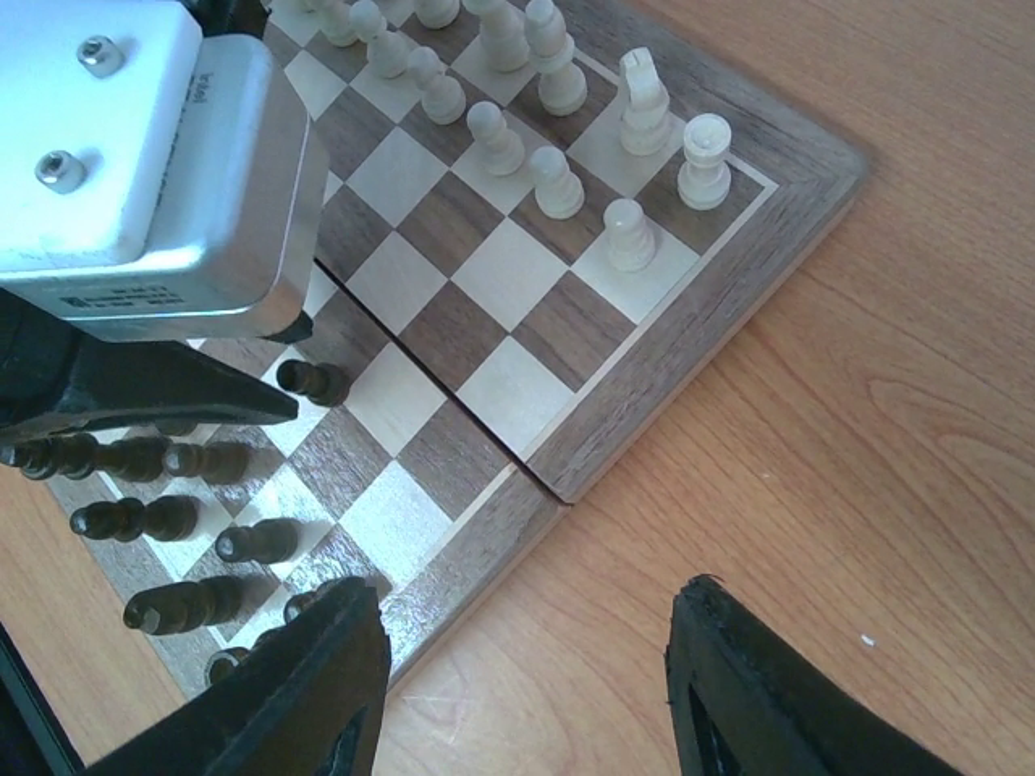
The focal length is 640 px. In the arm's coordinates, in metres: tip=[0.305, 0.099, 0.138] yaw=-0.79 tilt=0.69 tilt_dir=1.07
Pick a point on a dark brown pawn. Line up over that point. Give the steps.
Dark brown pawn: at (321, 383)
Spot straight below the gripper: (614, 561)
Gap right in the picture ≈ -0.091 m
Gap up in the picture ≈ 0.058 m
Picture right, in the arm's axes = (cos(yaw), sin(yaw)) = (cos(-0.79), sin(-0.79)) = (0.704, -0.710)
Picture up, in the arm's axes = (-sin(yaw), cos(yaw)) = (0.710, 0.704)
Move = gap right * picture right + gap up * picture up = -0.091 * (0.704, -0.710) + 0.058 * (0.710, 0.704) = (-0.023, 0.105) m
Target = tip + move = (0.305, 0.099) + (-0.023, 0.105) = (0.282, 0.204) m
Distance to move = sqrt((-0.023)^2 + 0.105^2) = 0.107 m
Lined up already (within 0.02 m)? 0.107 >= 0.02, so no
